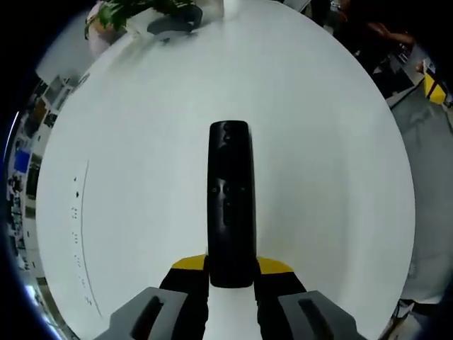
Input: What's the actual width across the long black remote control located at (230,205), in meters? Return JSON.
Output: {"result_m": 0.04}
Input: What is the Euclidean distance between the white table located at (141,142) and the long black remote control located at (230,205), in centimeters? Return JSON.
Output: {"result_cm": 14}
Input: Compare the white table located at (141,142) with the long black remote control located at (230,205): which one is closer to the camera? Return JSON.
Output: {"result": "long black remote control"}
